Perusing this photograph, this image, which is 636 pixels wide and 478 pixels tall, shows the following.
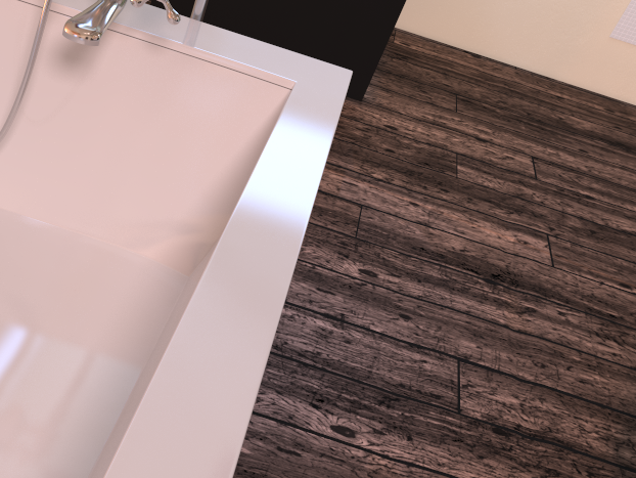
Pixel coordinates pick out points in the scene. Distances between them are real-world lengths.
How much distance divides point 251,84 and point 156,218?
11.6 inches

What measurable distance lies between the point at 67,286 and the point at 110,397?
0.26 m

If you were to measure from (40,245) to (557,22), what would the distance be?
3343mm

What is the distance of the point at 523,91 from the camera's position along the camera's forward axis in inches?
163

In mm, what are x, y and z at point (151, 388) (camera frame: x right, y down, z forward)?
(-147, 132, 790)

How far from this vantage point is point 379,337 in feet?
7.14

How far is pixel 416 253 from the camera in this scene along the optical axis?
2.58m

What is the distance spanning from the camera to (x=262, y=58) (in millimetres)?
1559

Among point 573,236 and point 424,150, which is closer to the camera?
point 573,236

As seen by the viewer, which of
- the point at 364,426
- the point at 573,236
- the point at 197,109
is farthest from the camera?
the point at 573,236

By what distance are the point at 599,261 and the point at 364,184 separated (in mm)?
769

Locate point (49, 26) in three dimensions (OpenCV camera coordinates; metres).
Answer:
(-0.45, -0.36, 1.51)

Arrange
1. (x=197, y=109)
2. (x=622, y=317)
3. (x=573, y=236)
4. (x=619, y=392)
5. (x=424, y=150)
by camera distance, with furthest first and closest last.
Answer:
(x=424, y=150), (x=573, y=236), (x=622, y=317), (x=619, y=392), (x=197, y=109)

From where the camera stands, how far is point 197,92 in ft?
5.03

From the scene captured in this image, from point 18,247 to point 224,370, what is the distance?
2.65 feet

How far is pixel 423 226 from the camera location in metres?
2.73

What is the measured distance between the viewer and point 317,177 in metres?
1.24

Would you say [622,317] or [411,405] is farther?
[622,317]

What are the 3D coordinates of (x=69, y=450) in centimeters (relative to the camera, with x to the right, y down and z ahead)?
(-33, 28, 119)

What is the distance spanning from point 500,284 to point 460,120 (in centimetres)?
117

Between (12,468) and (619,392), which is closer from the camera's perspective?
(12,468)

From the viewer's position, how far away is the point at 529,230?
2926mm

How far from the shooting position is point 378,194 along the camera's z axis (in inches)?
111
